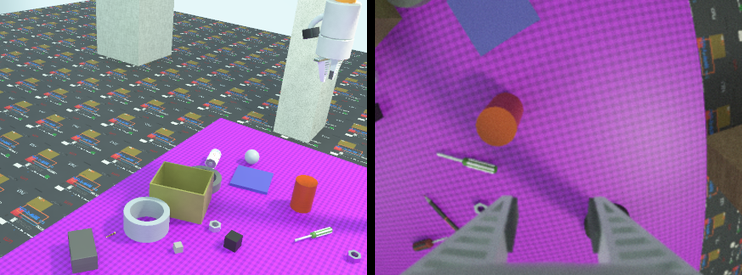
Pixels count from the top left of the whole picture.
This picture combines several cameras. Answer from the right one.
From the lens, the tile at x=493, y=9 is about 341 millimeters away.
Seen from the camera, the surface at x=600, y=45 lies at a depth of 372 millimeters.
Comparing how far the cylinder at x=500, y=120 and the nut at x=481, y=203 are from the camera, the nearer is the cylinder.
As far as I can tell, the screwdriver at x=473, y=163 is 426 millimeters from the camera.
From the viewpoint of this photo, the surface at x=708, y=239 is 1439 millimeters away.
Along the camera's viewing axis, the surface at x=561, y=80 is 391 millimeters out.
